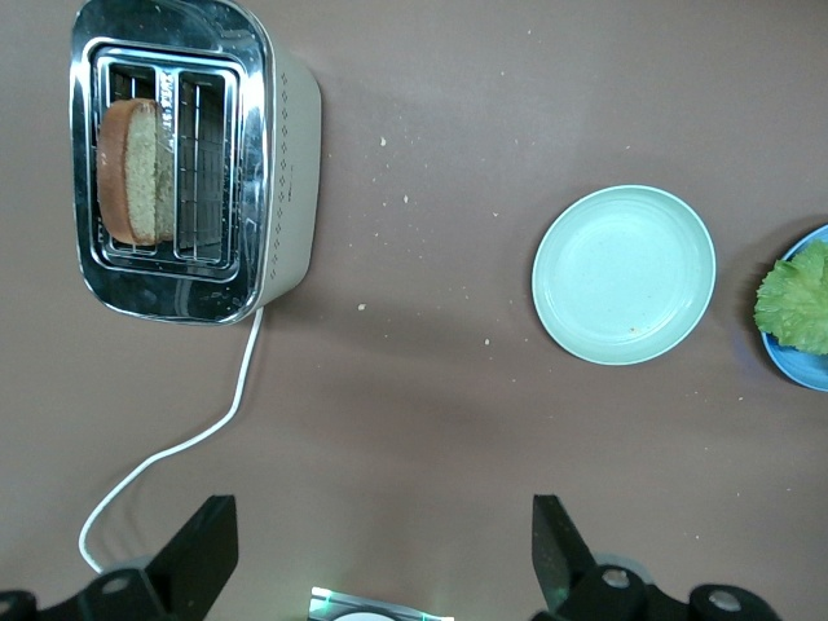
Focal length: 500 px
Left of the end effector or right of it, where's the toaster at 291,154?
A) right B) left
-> B) left
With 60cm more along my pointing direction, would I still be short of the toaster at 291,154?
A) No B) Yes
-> A) No
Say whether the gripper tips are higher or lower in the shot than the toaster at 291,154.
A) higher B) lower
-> B) lower
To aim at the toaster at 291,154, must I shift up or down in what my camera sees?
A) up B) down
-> A) up
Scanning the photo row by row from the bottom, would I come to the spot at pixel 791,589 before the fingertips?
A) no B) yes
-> B) yes
